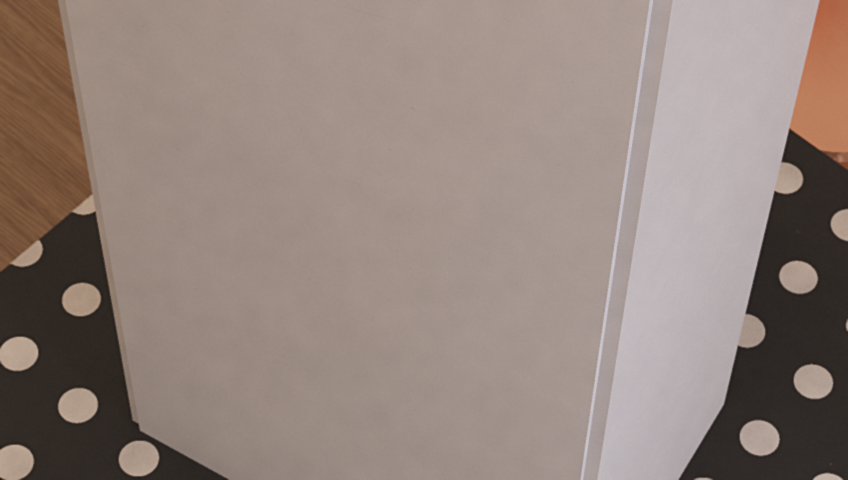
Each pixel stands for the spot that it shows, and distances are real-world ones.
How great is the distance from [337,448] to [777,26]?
400mm

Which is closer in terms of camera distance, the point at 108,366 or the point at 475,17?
the point at 475,17

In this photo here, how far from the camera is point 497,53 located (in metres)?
1.045

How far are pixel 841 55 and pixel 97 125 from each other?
105.6 cm

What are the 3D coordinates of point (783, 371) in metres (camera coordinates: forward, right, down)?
(1.605, 0.227, 0.083)

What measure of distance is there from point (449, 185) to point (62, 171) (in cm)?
157.9

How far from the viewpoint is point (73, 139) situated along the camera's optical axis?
2697mm

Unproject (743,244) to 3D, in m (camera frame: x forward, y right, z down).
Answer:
(1.375, 0.173, 0.002)

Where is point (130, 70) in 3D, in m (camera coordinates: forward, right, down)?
(1.226, -0.141, -0.082)

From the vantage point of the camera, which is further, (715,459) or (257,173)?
(715,459)

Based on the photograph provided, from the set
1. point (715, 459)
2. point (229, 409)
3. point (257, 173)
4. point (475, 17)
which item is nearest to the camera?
point (475, 17)

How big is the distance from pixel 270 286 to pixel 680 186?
0.271m

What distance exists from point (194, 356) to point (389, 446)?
131 mm

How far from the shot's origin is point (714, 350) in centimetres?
145.5

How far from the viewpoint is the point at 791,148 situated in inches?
66.75

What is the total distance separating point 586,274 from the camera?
1142 mm

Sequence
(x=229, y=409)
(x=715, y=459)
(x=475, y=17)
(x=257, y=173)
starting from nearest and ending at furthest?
(x=475, y=17), (x=257, y=173), (x=229, y=409), (x=715, y=459)

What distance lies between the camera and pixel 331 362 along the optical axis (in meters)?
1.354

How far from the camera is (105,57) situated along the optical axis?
122.9cm

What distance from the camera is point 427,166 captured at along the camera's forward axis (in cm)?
114.4

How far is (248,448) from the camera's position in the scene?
1506 mm

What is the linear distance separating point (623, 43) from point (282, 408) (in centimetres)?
50.0

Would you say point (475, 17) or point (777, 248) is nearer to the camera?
point (475, 17)
